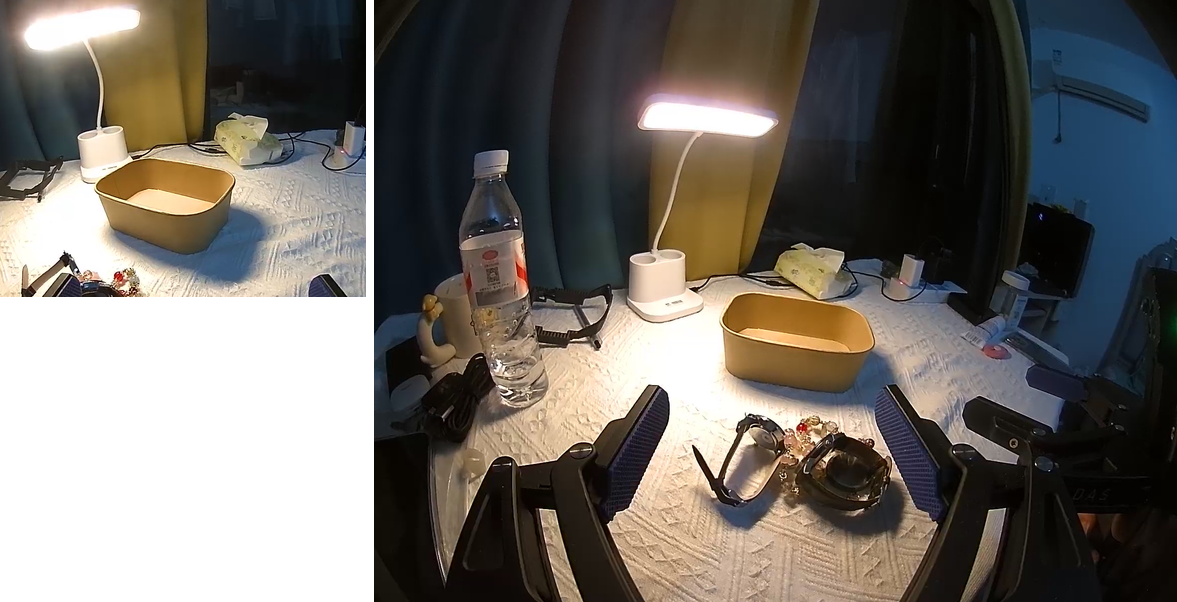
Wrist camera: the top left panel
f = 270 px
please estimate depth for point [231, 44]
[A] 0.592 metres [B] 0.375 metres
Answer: [A]
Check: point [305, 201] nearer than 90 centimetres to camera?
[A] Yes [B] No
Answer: [A]
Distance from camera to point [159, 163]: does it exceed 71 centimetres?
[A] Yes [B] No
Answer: [B]
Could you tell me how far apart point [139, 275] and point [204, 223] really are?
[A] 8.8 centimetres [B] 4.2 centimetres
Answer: [A]
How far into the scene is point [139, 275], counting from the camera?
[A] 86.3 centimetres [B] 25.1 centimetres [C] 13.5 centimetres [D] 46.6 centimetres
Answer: [B]
